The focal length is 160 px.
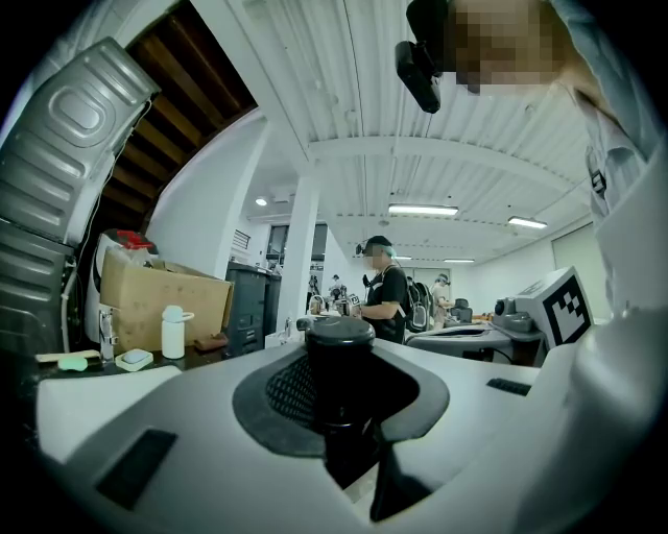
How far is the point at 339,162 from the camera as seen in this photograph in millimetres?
2005

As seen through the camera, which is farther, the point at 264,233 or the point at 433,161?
the point at 264,233

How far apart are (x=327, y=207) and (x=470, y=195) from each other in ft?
8.526

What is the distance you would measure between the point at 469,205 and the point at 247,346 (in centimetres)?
399.0

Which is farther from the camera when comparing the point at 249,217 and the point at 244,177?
the point at 249,217

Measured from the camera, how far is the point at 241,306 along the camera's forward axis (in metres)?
1.205

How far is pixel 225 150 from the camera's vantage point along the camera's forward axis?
118.1cm

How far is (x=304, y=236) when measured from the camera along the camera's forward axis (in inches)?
69.85

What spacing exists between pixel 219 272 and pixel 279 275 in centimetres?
107.5

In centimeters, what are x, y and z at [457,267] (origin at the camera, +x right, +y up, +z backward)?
(389.8, -13.3, -426.1)

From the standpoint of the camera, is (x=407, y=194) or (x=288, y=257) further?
(x=407, y=194)

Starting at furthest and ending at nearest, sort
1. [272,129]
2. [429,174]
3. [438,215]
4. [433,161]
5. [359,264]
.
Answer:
[359,264] > [438,215] > [429,174] > [433,161] > [272,129]

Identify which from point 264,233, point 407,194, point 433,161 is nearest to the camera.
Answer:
point 433,161

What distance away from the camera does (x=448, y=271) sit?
170.80 inches

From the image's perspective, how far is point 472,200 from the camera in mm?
2207

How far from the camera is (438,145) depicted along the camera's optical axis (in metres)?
1.338

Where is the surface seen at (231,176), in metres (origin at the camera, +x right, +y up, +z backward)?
(-0.833, 0.697, -1.031)

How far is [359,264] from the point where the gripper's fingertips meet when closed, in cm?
508.2

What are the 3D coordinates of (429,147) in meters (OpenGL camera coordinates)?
(1.056, 1.300, -1.364)

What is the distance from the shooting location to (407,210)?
2.348 meters

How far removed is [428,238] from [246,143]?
14.668ft

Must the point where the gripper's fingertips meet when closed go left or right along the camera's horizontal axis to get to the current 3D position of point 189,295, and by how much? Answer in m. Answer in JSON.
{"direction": "left", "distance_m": 0.621}

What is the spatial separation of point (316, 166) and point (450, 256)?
4.397 m

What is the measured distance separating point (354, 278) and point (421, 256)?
7.229 ft

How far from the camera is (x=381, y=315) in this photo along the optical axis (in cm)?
102.0

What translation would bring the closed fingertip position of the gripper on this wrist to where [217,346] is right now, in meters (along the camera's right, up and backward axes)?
(-0.540, -0.326, -0.454)

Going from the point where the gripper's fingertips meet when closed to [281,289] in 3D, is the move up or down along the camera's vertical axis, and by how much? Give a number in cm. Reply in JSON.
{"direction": "down", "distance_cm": 23.6}
